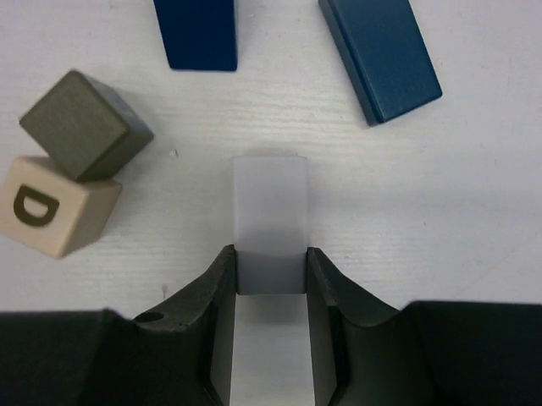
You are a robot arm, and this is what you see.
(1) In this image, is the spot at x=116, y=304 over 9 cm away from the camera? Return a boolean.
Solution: True
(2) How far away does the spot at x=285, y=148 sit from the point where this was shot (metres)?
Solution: 0.148
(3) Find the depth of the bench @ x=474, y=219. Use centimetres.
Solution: 15.7
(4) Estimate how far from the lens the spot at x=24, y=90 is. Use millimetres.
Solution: 140
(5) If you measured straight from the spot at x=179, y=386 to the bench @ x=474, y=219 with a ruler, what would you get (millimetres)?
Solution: 149
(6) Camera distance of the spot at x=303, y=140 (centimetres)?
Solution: 14.8
